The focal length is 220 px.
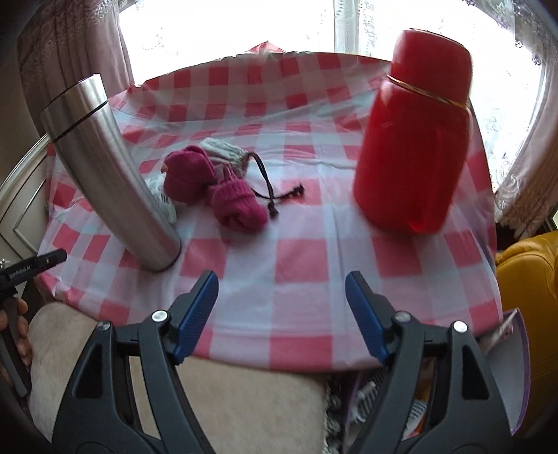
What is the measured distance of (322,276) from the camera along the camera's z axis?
21.4 centimetres

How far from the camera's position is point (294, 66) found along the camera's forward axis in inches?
18.10

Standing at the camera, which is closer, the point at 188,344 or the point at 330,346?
the point at 188,344

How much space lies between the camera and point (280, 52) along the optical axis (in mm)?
449

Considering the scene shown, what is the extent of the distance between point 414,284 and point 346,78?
50.7 centimetres

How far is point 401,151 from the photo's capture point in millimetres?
173

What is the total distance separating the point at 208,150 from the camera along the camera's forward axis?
308 mm

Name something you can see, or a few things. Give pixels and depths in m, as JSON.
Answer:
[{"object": "steel flask", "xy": [107, 174], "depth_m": 0.133}, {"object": "red jug", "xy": [414, 136], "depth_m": 0.156}, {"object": "red-and-white checked cloth", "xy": [299, 251], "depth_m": 0.236}, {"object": "pale drawstring pouch", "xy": [227, 151], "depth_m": 0.304}, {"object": "pink knit mittens", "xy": [237, 204], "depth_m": 0.229}]

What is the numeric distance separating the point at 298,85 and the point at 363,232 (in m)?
0.433

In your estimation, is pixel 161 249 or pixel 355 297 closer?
pixel 355 297

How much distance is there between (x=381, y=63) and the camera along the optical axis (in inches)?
16.35

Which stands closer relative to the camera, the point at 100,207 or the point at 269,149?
the point at 100,207

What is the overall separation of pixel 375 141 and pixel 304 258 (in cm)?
14.7

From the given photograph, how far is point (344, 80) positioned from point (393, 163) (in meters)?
0.411

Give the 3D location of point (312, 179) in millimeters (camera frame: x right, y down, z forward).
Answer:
(46, -56, 318)

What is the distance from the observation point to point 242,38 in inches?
18.13

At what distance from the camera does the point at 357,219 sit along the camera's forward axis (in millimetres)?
260

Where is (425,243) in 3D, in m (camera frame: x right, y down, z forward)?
(0.181, 0.033, 0.225)
